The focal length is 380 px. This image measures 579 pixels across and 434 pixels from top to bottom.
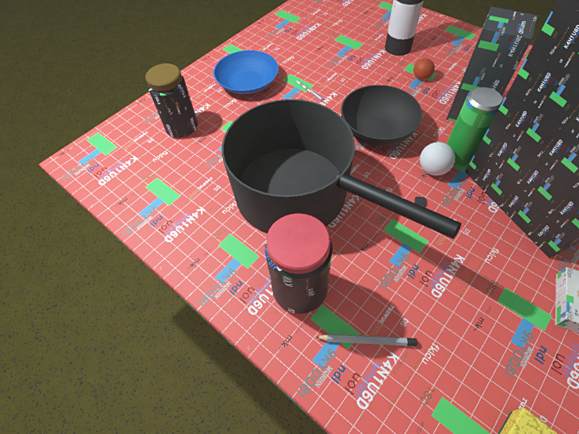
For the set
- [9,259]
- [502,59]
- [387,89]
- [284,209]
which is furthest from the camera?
[9,259]

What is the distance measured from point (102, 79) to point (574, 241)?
2.44 meters

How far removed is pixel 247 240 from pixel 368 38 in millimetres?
605

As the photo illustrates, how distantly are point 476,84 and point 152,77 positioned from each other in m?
0.56

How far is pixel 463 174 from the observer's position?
0.67 metres

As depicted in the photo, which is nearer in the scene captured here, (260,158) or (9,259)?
(260,158)

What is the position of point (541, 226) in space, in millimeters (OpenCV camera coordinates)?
(374, 14, 567)

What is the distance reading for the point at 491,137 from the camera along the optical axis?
23.18 inches

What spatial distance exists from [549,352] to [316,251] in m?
0.35

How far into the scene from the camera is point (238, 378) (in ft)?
4.32

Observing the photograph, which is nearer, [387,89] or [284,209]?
[284,209]

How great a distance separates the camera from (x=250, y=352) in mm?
518

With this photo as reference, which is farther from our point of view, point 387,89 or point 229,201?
point 387,89

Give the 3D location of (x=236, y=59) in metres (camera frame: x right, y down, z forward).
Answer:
(-0.118, -0.352, 0.845)

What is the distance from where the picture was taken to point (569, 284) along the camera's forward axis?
1.725 feet

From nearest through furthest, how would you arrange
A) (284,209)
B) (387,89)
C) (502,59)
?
1. (284,209)
2. (502,59)
3. (387,89)

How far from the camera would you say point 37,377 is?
134.3 centimetres

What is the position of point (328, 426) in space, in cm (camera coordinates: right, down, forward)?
(4.7, 25.6, 46.7)

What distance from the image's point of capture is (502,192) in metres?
0.61

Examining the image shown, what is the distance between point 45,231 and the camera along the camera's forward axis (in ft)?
5.51

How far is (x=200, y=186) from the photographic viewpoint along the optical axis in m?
0.68

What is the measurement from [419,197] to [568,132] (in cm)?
22.4

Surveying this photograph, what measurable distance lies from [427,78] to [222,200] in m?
0.51
